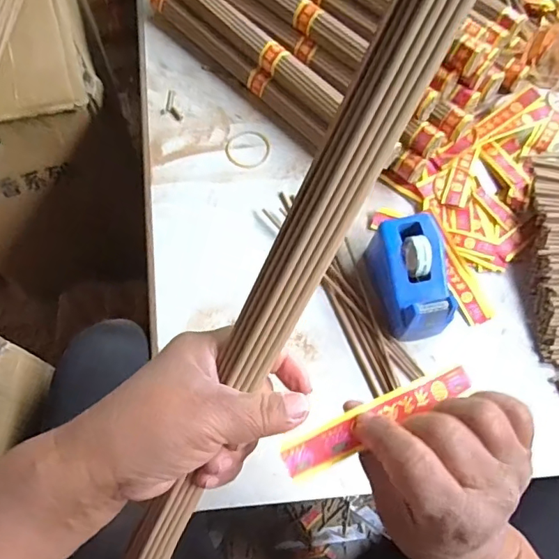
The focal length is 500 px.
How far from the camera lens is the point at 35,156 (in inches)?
25.63

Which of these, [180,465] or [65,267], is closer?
[180,465]

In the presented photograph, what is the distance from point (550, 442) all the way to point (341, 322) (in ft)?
0.690

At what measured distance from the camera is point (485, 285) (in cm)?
48.5

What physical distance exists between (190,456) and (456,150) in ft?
1.463

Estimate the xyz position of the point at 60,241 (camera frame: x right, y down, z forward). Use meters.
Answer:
(-0.391, -0.058, 0.898)

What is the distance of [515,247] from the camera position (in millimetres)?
501

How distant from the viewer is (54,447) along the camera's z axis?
0.695 ft

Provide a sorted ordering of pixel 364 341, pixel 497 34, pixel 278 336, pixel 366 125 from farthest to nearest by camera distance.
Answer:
pixel 497 34 > pixel 364 341 > pixel 278 336 > pixel 366 125

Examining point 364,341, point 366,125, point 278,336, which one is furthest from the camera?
point 364,341

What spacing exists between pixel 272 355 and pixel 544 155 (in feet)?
1.464

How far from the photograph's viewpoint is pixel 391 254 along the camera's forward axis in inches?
17.38

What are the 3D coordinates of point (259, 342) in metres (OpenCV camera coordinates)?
(-0.009, 0.031, 0.227)

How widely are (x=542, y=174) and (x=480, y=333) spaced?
0.580 feet

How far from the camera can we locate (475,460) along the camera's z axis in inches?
8.33

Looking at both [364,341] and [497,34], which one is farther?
[497,34]

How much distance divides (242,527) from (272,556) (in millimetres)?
67

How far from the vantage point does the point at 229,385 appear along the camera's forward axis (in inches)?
9.01

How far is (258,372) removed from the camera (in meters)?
0.232

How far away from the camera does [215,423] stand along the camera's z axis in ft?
0.696

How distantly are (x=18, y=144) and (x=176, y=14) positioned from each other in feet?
0.775

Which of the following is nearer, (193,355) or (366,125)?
(366,125)

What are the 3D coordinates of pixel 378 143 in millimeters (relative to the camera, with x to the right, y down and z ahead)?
(38, -50, 210)
